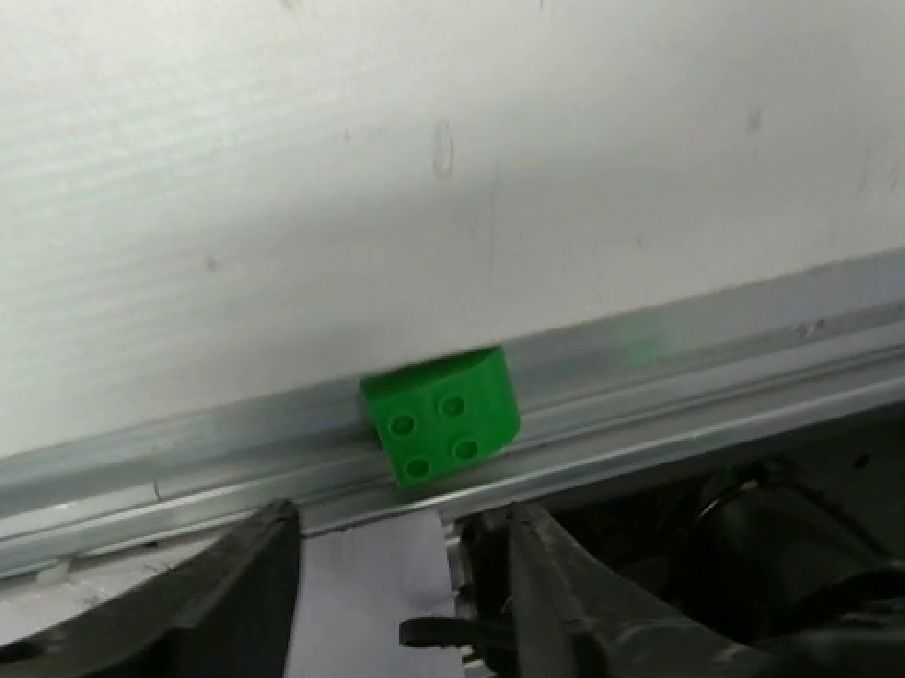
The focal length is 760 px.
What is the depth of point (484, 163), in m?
0.204
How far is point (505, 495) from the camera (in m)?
0.255
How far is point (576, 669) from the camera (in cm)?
7.9
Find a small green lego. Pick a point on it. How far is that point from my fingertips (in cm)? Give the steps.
Where the fingertips would meet: pixel (403, 519), depth ~ 14.9 cm
Small green lego: pixel (441, 416), depth ~ 23.2 cm
Ahead = object depth - fingertip depth = 23.2 - 14.9 = 8.3 cm
Right of the fingertips ~ 0.9 cm
Down from the fingertips ~ -2.2 cm
Straight-line distance = sqrt(ahead**2 + right**2 + down**2) = sqrt(8.3**2 + 0.9**2 + (-2.2)**2) = 8.6 cm
